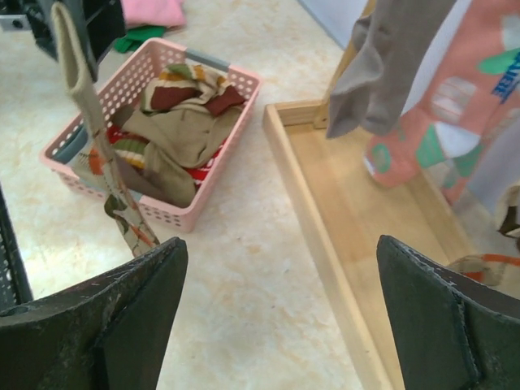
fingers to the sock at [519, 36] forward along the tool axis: 272mm
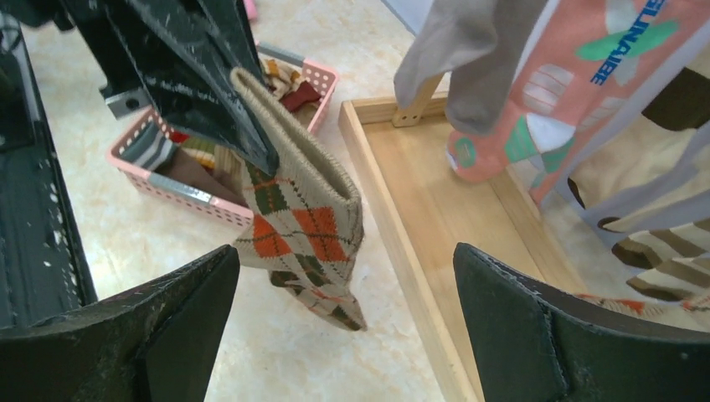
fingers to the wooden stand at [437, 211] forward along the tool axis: 278mm
